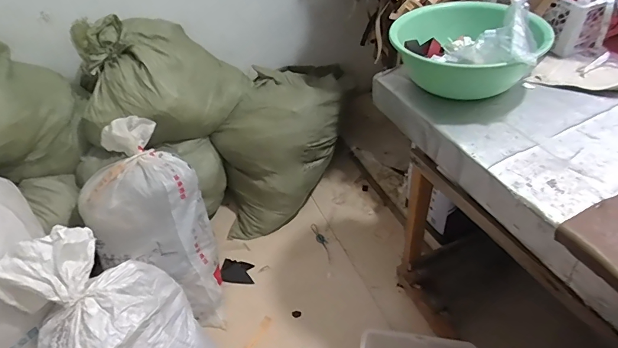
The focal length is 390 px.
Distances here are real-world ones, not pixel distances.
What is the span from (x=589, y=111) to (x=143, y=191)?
3.708 feet

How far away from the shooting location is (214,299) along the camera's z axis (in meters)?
1.308

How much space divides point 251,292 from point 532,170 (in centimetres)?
100.1

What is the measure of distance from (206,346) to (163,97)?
0.798 meters

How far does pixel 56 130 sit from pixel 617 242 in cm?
153.2

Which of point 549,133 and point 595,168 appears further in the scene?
point 549,133

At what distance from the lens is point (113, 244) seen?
119.7 centimetres

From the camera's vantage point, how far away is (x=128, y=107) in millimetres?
1321

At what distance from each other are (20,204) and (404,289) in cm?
116.5

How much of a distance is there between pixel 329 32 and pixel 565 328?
1408 mm

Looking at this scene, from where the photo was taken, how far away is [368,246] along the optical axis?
1.458m

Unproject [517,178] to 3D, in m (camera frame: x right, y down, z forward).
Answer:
(0.350, 0.008, 0.643)

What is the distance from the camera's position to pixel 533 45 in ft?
2.447

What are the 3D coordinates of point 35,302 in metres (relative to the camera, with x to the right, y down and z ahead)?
(-0.675, 0.317, 0.996)

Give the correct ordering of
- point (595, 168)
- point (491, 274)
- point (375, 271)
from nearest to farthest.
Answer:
point (595, 168), point (491, 274), point (375, 271)

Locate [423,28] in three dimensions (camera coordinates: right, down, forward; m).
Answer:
(0.281, -0.357, 0.934)

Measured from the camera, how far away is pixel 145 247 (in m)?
1.208

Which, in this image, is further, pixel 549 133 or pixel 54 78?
pixel 54 78

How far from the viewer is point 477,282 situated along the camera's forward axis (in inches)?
49.58

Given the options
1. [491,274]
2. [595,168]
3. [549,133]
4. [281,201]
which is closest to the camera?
[595,168]

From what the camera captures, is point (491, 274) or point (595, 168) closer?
point (595, 168)

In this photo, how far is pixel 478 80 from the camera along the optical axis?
0.759 metres

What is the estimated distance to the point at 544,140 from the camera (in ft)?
2.278
